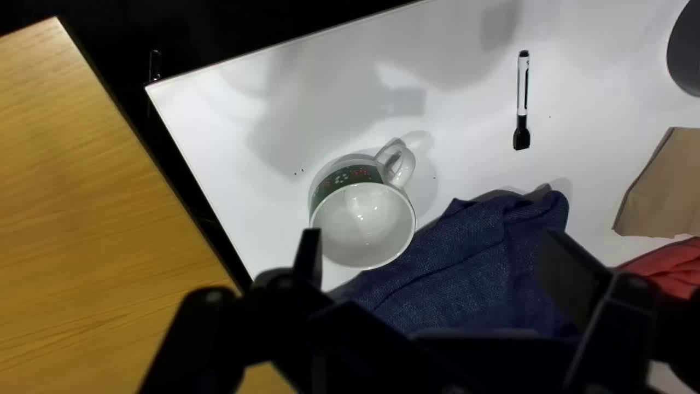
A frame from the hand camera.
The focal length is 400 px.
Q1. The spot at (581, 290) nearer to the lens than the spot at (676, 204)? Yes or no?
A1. yes

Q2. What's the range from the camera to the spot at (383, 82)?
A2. 45.8 cm

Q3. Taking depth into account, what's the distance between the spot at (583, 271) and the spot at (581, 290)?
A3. 0.7 cm

